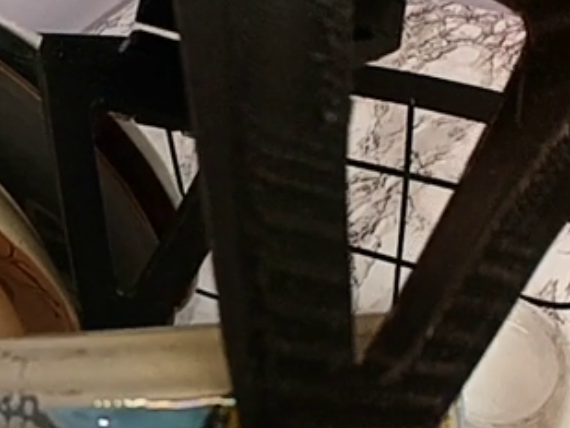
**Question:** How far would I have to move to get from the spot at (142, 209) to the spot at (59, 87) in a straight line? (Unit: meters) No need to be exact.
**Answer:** It's about 0.08m.

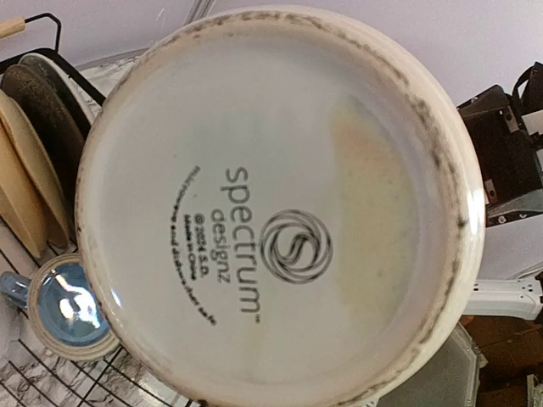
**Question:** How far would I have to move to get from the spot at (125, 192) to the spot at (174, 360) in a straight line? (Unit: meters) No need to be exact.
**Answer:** It's about 0.04m.

